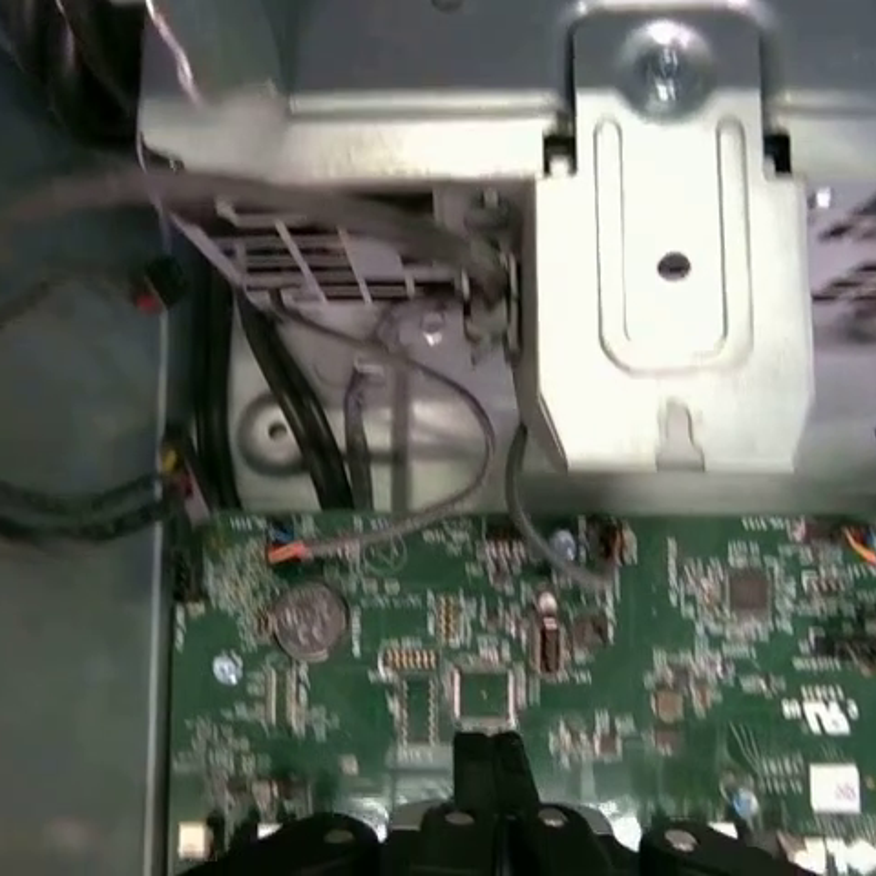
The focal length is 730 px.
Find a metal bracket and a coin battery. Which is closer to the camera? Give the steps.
Metal bracket: pixel (668, 311), depth ≈ 12.5 cm
Coin battery: pixel (309, 623), depth ≈ 19.8 cm
Compare the depths: 12.5 < 19.8
Closer: metal bracket
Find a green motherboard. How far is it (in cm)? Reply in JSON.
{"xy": [440, 677], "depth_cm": 20.2}
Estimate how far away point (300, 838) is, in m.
0.098
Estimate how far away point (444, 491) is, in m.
0.215
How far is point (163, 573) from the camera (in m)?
0.201
